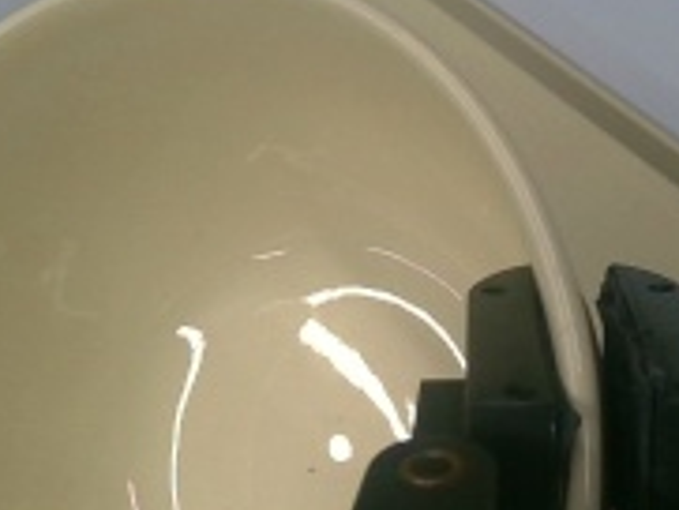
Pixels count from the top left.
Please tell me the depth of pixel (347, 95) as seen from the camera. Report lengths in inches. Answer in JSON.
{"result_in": 4.7}
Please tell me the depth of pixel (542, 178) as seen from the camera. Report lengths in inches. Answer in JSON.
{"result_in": 10.5}
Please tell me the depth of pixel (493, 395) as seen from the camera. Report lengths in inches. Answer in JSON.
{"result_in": 2.7}
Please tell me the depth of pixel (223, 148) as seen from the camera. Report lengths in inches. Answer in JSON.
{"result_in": 5.8}
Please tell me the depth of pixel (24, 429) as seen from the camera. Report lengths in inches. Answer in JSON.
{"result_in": 6.6}
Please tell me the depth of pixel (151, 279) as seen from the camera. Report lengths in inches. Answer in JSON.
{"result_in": 6.5}
